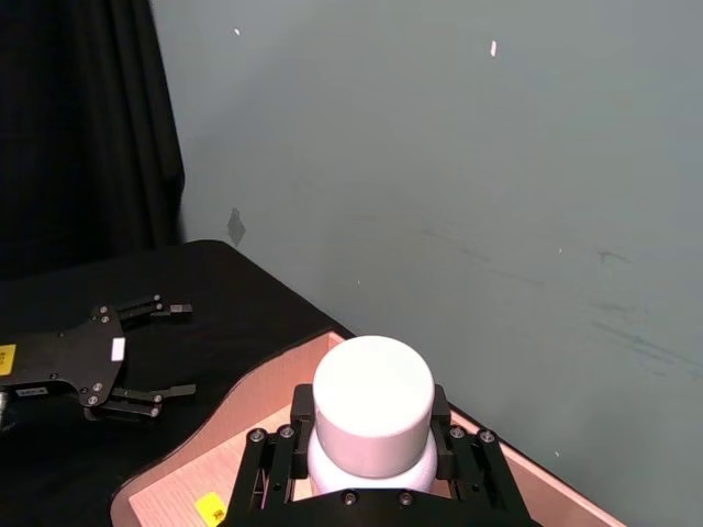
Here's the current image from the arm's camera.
Tell me if the white cap at (x=375, y=402) would slide into a 2.2 cm opening without touching the sides. Answer yes or no.
No
what depth is the white cap at (x=375, y=402) at
Report lengths in centimetres. No need to be exact. Digits only.
12
